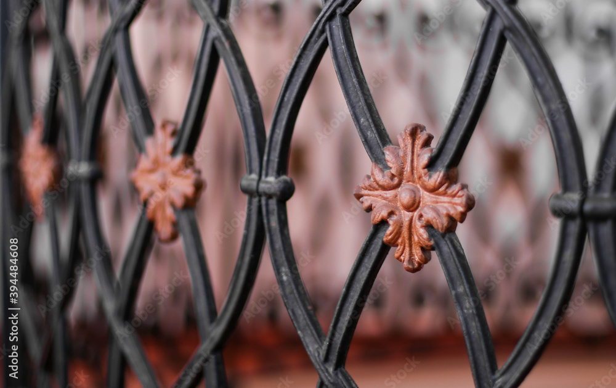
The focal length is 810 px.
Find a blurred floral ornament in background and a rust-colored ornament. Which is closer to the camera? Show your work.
Blurred floral ornament in background: at (166, 181), depth ~ 74.2 cm
Rust-colored ornament: at (413, 198), depth ~ 58.7 cm
Comparison: 58.7 < 74.2
Answer: rust-colored ornament
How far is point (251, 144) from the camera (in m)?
0.681
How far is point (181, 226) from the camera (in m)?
0.735
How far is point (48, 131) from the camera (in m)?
0.952
